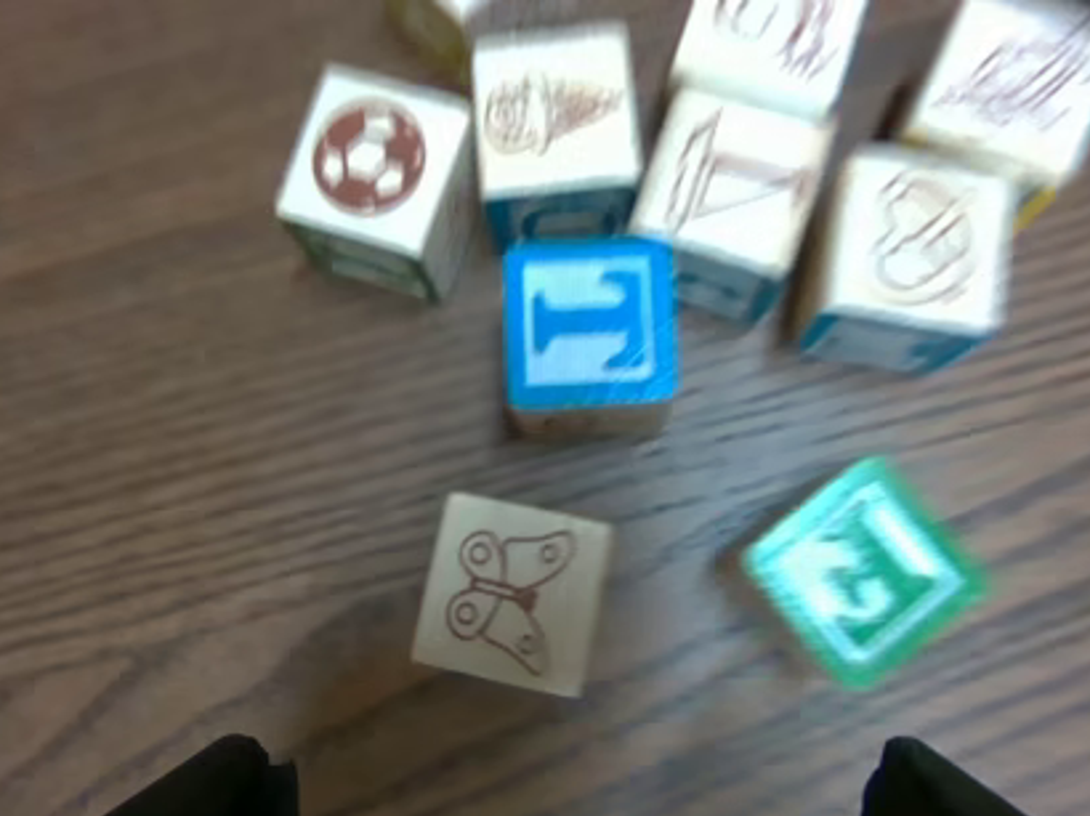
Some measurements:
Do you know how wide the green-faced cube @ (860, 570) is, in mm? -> ~31mm.
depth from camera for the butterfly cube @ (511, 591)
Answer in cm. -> ~15cm.
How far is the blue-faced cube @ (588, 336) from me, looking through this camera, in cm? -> ~15cm.
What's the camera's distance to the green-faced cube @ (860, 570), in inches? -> ~6in.
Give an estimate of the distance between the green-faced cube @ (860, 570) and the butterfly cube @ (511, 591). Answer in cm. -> ~6cm.
